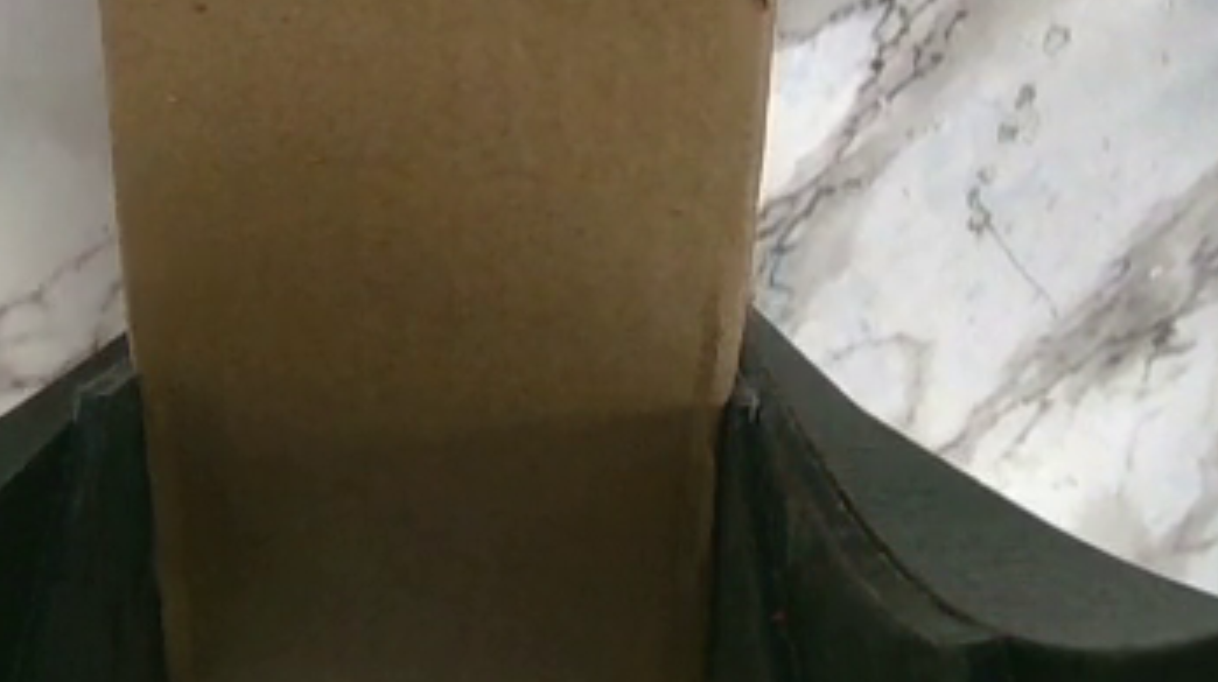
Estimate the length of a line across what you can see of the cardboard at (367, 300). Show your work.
True span ~ 4.9 cm
Opposite edges: (127, 300), (743, 300)
Span in the image = 743 - 127 = 616 px
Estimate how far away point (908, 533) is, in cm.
8.3
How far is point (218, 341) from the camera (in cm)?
11.1
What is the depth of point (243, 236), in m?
0.107
